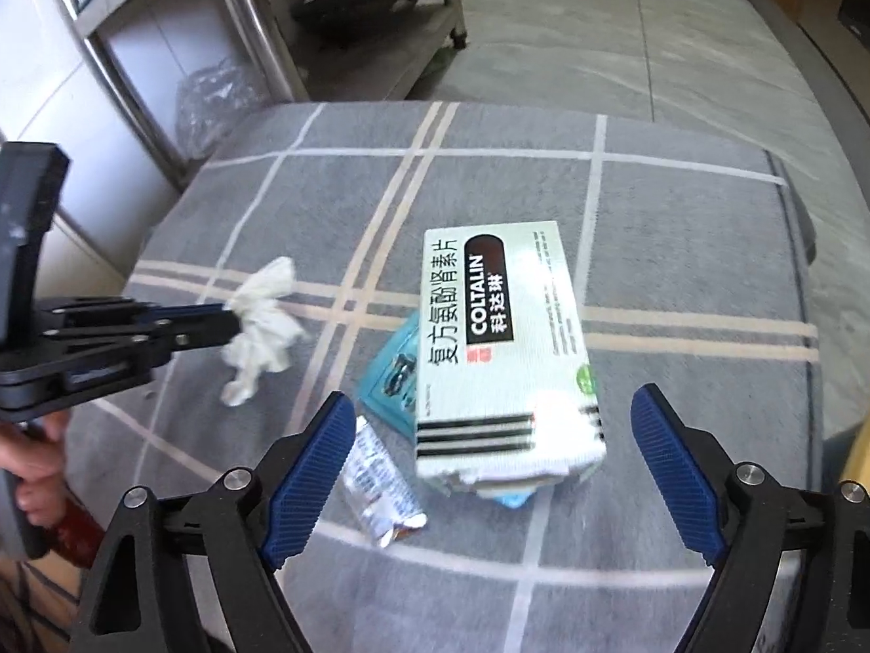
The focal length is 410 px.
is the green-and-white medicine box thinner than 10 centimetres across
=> yes
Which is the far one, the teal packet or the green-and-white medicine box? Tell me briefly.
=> the teal packet
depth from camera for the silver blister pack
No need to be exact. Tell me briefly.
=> It's roughly 16 centimetres from the lens.
